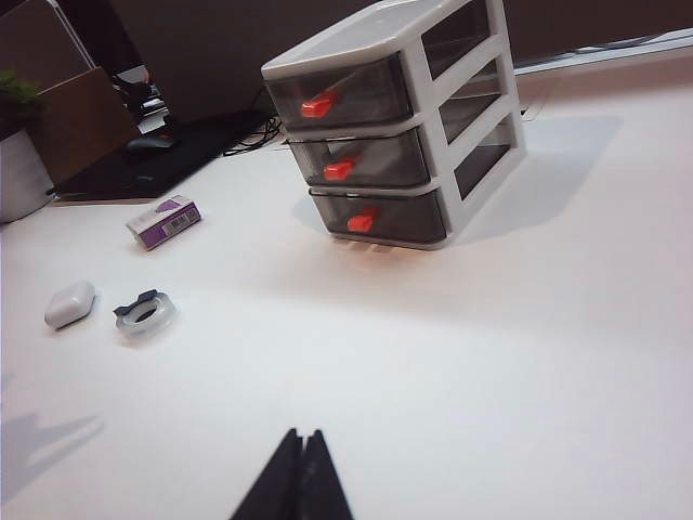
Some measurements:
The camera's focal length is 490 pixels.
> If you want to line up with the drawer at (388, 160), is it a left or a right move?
Right.
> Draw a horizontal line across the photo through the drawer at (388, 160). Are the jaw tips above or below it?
The jaw tips appear below the drawer at (388, 160) in the photo.
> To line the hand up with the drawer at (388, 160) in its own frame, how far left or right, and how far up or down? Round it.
1 inch to the right and 2 inches down.
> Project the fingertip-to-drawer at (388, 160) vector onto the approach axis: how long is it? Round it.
11 inches.
